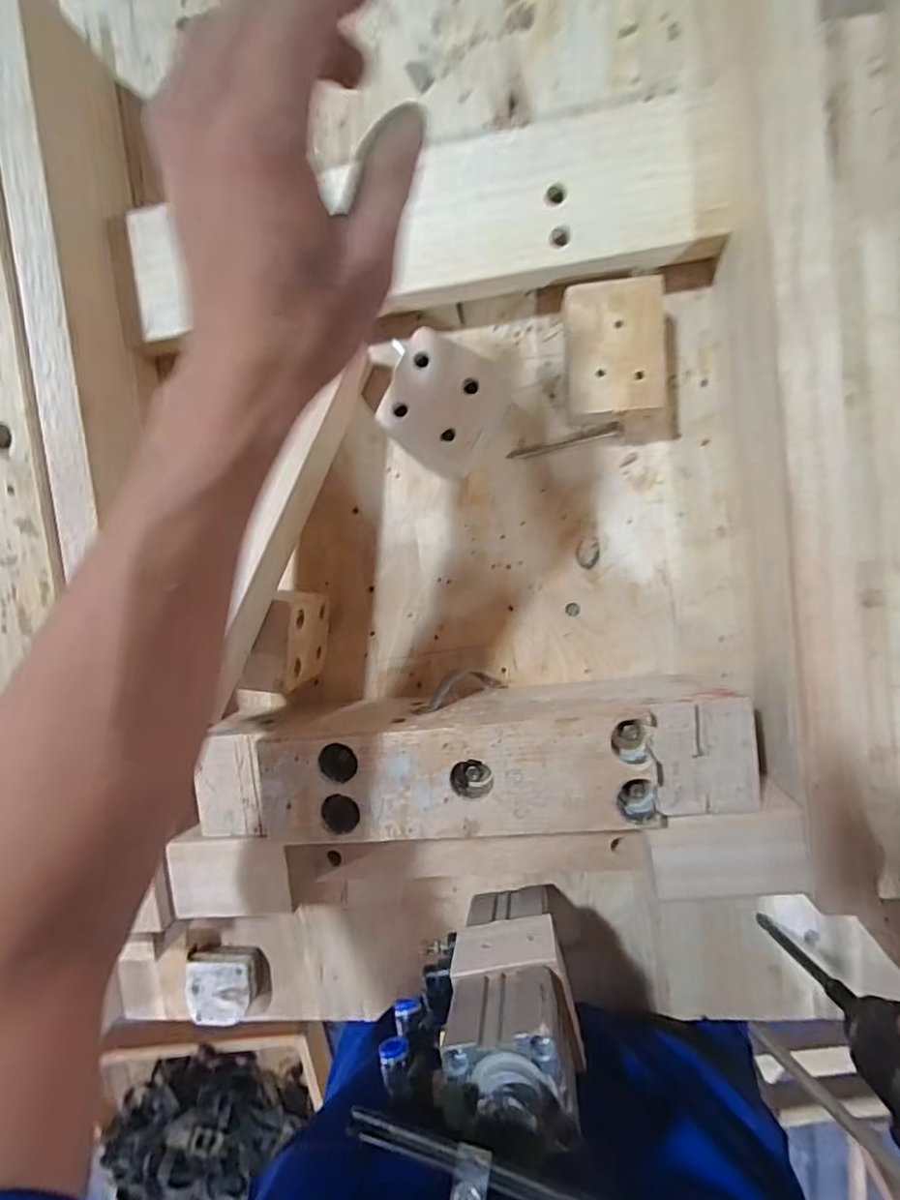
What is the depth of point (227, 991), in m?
0.41
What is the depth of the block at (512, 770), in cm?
35.0
